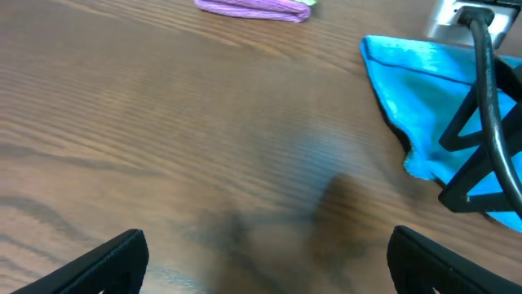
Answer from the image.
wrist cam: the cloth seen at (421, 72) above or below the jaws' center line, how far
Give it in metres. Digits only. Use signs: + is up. 0.015
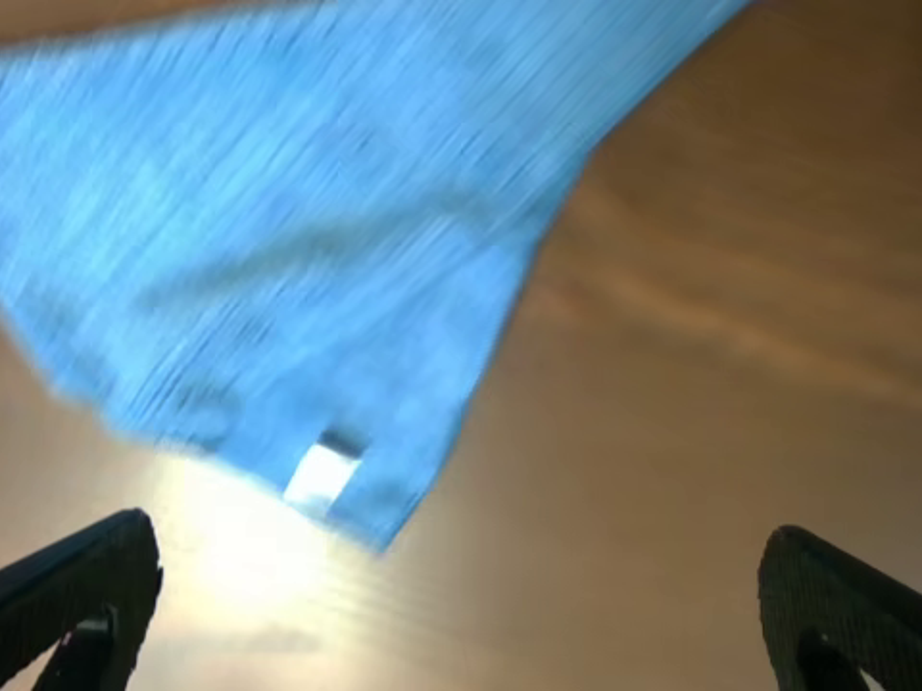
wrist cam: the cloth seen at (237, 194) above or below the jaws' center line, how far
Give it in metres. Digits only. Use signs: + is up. 0.020
